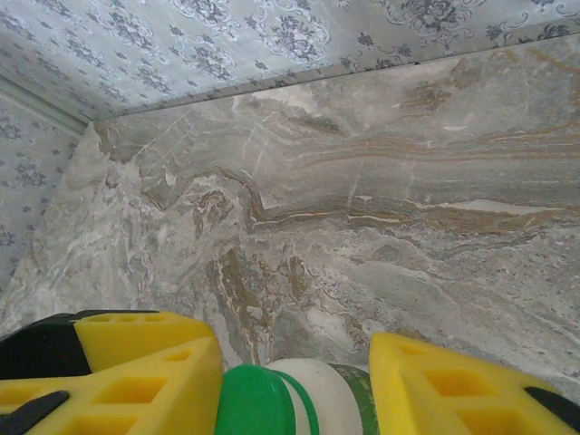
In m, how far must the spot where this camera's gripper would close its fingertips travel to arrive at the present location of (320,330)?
0.14

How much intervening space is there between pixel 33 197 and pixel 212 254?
0.52 m

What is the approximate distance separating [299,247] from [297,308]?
0.144ft

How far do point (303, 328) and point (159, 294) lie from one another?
6.56 inches

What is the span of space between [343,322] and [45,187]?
662 mm

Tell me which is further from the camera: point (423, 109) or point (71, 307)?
point (71, 307)

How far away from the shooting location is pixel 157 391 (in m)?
0.07

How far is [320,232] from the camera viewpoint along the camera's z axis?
0.25 m

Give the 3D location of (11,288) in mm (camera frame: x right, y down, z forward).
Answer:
(-442, 112, 553)

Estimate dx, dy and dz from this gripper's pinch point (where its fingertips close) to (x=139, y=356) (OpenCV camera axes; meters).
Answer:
(-0.067, 0.025, 0.059)

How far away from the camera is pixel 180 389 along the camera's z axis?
6.5 cm

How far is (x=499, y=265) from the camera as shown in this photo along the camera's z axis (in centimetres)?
18.1

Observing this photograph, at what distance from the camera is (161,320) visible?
16.3 centimetres

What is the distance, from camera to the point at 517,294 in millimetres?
171

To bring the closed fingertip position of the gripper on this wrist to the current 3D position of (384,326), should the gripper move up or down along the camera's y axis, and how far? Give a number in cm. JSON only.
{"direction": "down", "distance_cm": 2.7}

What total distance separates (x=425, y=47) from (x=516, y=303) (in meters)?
0.20

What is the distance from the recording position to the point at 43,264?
514 millimetres

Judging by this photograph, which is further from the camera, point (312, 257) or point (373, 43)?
point (373, 43)

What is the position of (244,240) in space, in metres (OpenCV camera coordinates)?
(-0.039, 0.019, 0.294)

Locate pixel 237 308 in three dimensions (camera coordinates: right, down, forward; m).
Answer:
(-0.041, 0.069, 0.271)

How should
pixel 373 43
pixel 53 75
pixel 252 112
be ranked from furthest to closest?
pixel 53 75, pixel 252 112, pixel 373 43

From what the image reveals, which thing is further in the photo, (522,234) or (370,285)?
(370,285)

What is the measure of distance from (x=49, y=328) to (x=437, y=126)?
241 mm

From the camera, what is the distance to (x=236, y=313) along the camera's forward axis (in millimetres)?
270

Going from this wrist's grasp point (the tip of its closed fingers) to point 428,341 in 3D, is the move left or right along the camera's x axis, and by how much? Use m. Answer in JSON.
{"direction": "right", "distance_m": 0.071}

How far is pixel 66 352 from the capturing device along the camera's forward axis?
0.15 m

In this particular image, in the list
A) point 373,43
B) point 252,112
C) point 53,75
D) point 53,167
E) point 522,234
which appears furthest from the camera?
point 53,167
